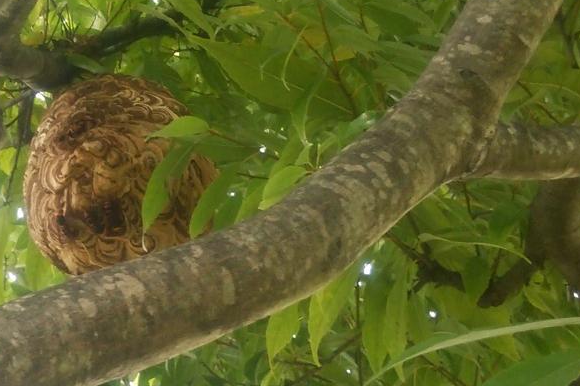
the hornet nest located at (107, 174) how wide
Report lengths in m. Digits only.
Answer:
0.22
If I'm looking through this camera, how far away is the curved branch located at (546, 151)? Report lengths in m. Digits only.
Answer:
1.49
